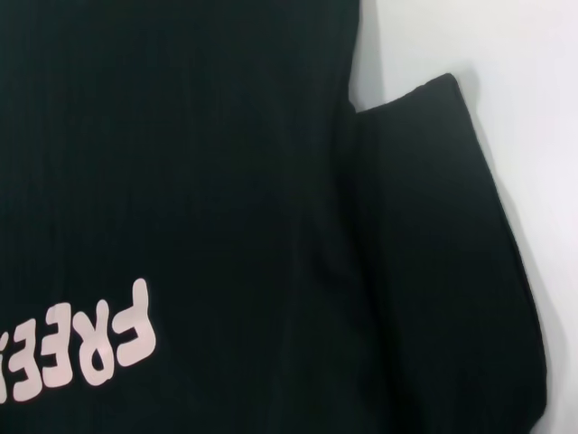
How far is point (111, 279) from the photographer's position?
346 mm

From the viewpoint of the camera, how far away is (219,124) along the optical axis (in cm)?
31.2

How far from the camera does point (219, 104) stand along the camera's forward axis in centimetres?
31.5

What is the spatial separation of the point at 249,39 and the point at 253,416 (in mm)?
201

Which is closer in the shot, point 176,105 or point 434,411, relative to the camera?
point 434,411

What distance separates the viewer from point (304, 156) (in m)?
0.263

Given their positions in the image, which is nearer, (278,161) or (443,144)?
(443,144)

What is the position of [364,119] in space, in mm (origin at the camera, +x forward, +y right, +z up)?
(251, 32, 45)

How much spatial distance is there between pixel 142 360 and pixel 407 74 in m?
0.213

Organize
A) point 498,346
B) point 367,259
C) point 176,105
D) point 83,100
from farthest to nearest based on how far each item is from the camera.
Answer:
point 83,100 > point 176,105 > point 367,259 > point 498,346

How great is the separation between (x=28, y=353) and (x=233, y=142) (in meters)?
0.221

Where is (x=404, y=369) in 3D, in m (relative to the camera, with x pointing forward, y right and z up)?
(0.221, 0.044, -0.061)

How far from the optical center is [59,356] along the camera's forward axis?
0.364 m

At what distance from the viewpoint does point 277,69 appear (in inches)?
11.46

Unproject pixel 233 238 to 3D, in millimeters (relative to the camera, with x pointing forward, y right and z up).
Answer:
(291, -32, -11)

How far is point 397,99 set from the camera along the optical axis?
0.804ft

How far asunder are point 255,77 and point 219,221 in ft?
0.267

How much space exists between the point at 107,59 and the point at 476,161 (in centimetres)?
28.1

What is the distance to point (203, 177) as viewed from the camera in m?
0.313

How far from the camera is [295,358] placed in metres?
0.251

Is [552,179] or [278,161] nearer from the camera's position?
[552,179]

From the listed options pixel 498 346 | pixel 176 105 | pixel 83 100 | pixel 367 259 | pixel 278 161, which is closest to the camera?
pixel 498 346

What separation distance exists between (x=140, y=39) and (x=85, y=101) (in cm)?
6.5
